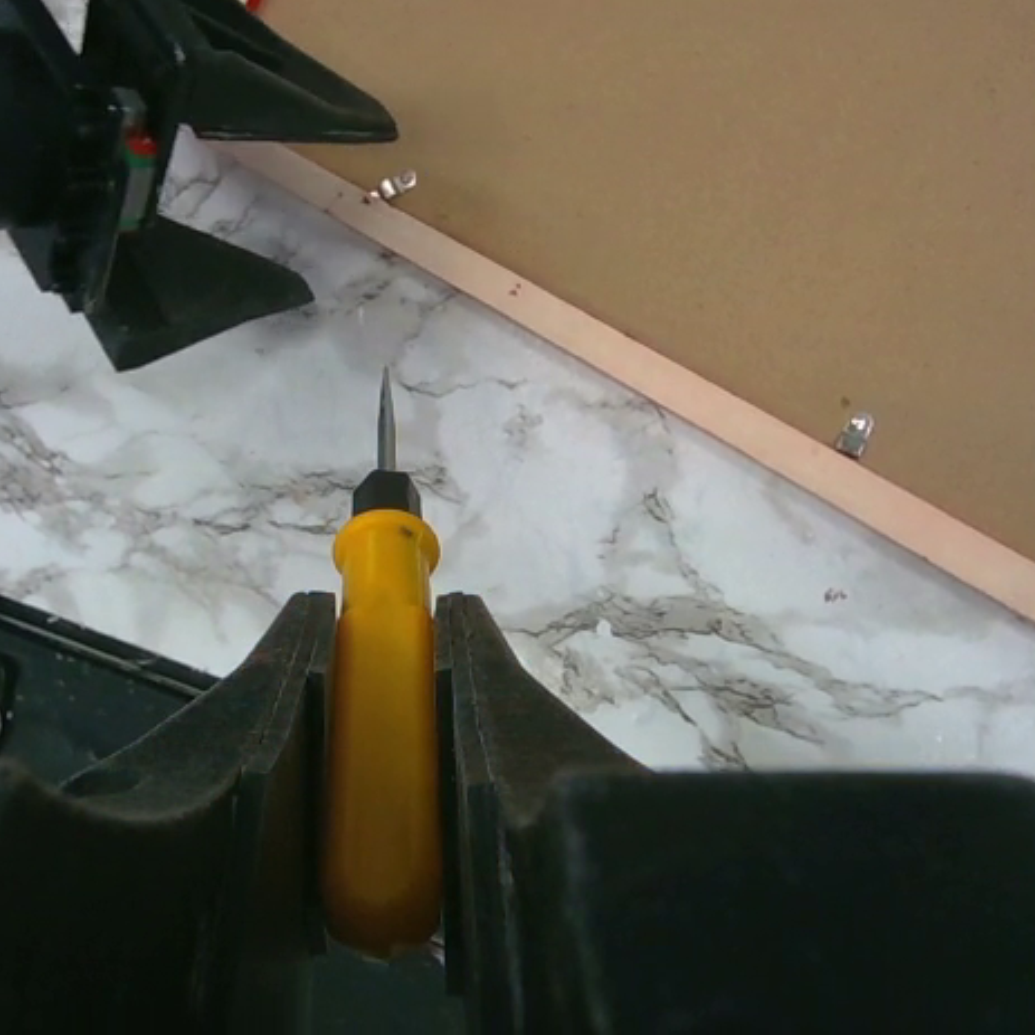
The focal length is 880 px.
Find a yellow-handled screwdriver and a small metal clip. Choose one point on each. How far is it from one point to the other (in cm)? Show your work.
Yellow-handled screwdriver: pixel (383, 857), depth ~ 9.8 cm
Small metal clip: pixel (855, 437), depth ~ 30.2 cm
Offset in the image plane ~ 16.5 cm
Depth offset = 30.2 - 9.8 = 20.4 cm
Distance = sqrt(offset in the image plane**2 + depth offset**2) = sqrt(16.5**2 + 20.4**2) = 26.2 cm
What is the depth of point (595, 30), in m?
0.332
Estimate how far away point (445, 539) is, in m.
0.362
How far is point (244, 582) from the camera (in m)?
0.397
